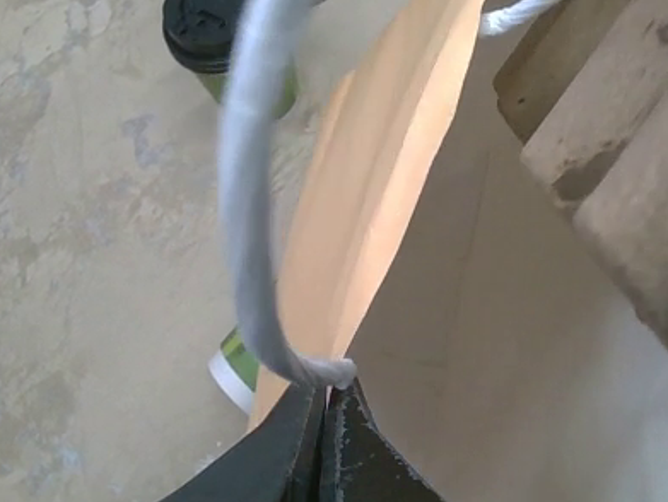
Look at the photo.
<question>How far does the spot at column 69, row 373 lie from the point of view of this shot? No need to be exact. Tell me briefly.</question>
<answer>About 515 millimetres from the camera.</answer>
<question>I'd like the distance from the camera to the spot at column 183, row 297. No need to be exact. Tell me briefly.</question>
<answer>Close to 522 millimetres.</answer>
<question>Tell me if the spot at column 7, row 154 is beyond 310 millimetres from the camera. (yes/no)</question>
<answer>Yes</answer>
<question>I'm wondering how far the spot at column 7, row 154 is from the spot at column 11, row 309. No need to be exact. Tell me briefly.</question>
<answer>That's roughly 150 millimetres.</answer>
